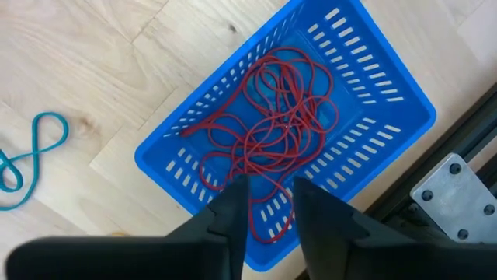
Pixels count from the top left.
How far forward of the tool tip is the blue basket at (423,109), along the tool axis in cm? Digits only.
5.6

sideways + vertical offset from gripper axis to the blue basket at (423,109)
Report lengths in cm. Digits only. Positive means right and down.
9.6, -2.0

